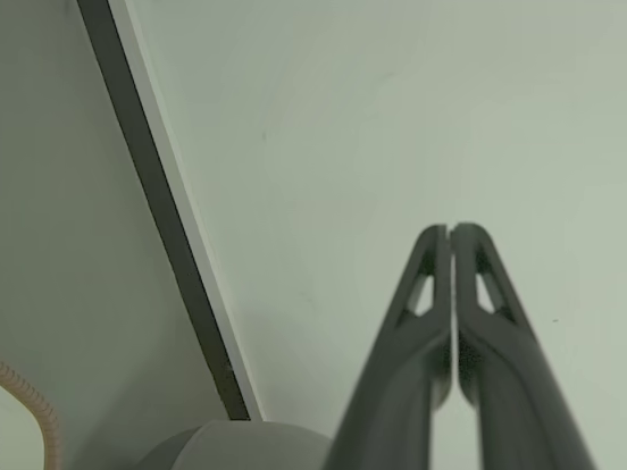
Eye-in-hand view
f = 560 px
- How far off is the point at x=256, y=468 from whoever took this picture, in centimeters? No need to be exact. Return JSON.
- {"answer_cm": 72}
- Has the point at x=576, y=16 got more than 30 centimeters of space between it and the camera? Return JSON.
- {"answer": true}
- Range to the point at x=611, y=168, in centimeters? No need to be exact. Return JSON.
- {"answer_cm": 67}
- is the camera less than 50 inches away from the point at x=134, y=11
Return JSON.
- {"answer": true}
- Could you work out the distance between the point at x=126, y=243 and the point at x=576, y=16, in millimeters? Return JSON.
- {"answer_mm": 669}
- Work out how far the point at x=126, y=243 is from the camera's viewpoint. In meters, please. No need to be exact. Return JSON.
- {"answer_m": 0.84}
